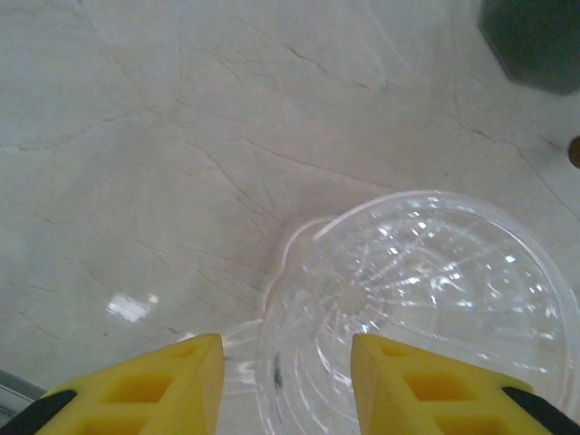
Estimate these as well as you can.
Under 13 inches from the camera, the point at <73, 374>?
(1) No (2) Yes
2
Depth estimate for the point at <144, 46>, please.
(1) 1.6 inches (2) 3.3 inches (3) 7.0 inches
3
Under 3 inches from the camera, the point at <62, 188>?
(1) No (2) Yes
1
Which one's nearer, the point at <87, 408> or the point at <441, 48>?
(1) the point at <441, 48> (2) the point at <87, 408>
2
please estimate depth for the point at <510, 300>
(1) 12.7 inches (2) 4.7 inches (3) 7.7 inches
3
